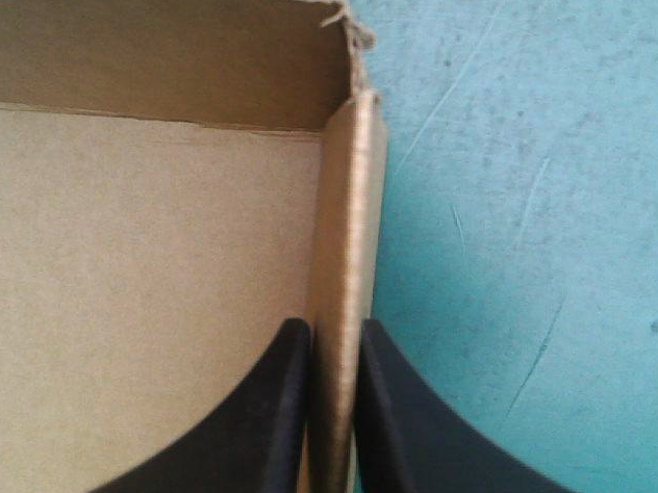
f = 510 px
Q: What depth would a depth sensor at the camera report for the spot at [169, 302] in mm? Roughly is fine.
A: 200 mm
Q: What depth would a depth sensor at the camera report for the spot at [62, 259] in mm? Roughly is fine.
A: 205 mm
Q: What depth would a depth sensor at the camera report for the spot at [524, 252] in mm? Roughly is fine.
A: 185 mm
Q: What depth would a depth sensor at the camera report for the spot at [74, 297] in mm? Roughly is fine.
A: 205 mm
